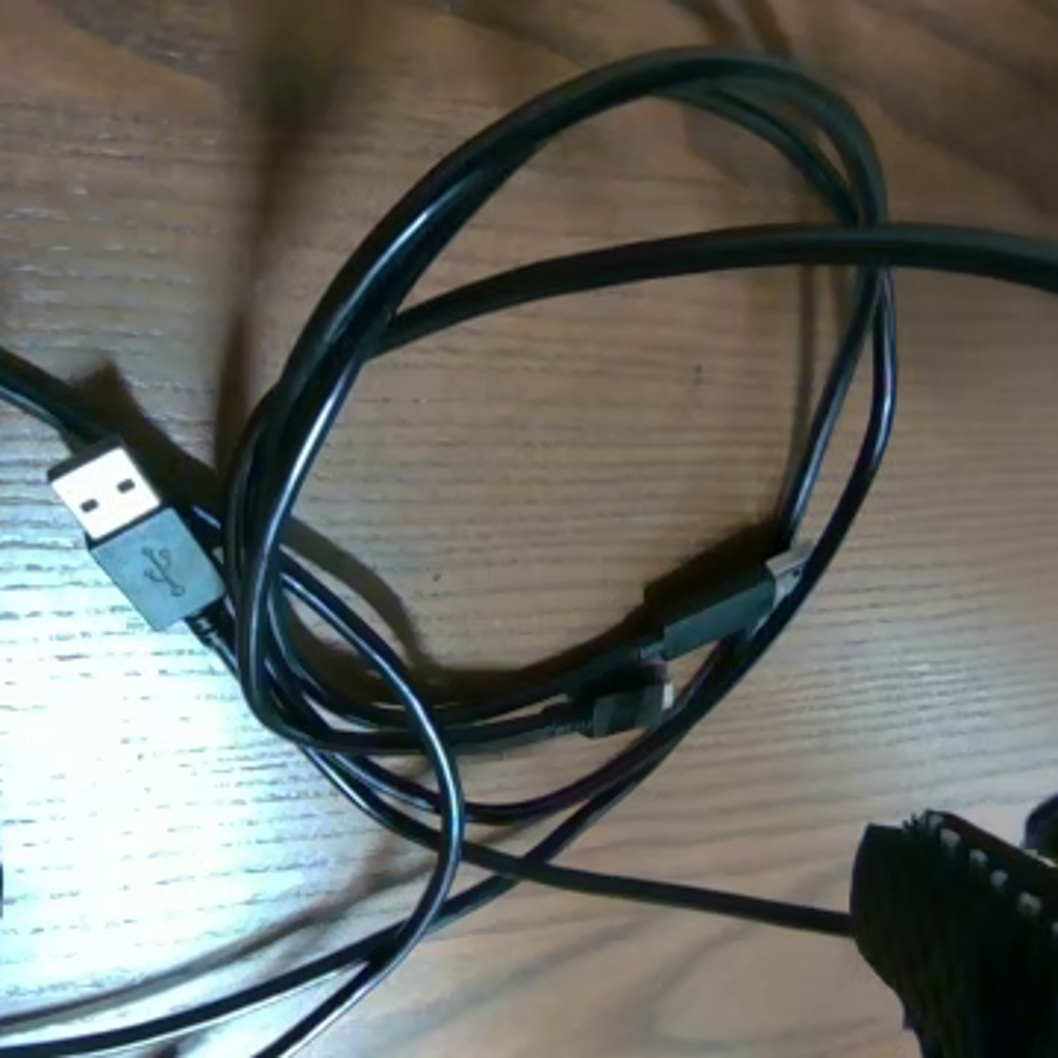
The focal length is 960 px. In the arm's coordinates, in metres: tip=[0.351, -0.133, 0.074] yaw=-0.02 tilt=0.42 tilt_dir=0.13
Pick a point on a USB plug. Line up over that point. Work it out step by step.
USB plug: at (142, 545)
Spot straight below the gripper: (263, 605)
Gap right in the picture ~ -0.015 m
Gap up in the picture ~ 0.009 m
Picture right, in the arm's axes = (cos(yaw), sin(yaw)) = (cos(-0.02), sin(-0.02)) = (1.000, -0.020)
Picture up, in the arm's axes = (-sin(yaw), cos(yaw)) = (0.020, 1.000)
Move = gap right * picture right + gap up * picture up = -0.015 * (1.000, -0.020) + 0.009 * (0.020, 1.000) = (-0.015, 0.009) m
Goal = tip + move = (0.351, -0.133) + (-0.015, 0.009) = (0.336, -0.124) m
Distance to move = sqrt((-0.015)**2 + 0.009**2) = 0.017 m
Already lined up (within 0.02 m)? 0.017 < 0.02, so yes
